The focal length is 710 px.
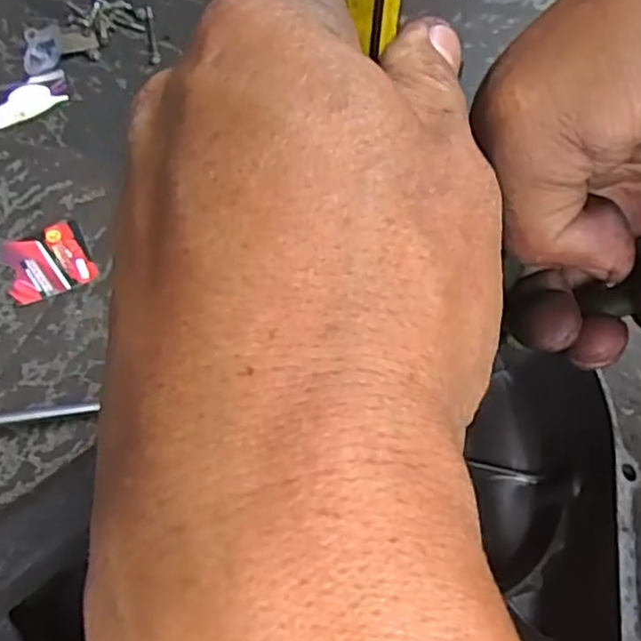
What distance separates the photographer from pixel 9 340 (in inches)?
20.00

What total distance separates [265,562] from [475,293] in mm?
57

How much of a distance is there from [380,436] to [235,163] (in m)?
0.05

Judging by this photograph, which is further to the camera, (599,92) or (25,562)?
(25,562)

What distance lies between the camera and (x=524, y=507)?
0.29m

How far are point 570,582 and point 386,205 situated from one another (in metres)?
0.21

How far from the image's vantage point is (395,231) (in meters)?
0.10

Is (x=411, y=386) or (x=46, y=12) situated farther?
(x=46, y=12)

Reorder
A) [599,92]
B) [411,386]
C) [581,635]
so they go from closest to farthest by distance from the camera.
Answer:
[411,386] → [599,92] → [581,635]

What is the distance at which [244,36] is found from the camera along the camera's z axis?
0.12 meters

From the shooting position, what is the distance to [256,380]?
0.293 ft

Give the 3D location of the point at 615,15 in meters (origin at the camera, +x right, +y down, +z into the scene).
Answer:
(0.065, -0.068, 0.158)

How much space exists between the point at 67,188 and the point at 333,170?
53.7 cm

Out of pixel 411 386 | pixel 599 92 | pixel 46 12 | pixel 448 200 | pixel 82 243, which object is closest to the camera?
pixel 411 386

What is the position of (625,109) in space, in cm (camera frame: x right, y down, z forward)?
(6.8, -4.7, 15.8)

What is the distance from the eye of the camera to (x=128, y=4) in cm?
72.0

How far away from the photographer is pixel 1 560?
276 mm

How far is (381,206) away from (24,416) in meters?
0.41

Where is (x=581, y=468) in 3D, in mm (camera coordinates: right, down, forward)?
(104, 59, 280)

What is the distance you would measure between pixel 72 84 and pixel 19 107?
0.05 metres

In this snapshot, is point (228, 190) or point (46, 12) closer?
point (228, 190)

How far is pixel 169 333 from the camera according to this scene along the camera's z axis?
0.322 feet

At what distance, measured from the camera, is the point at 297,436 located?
8.4cm
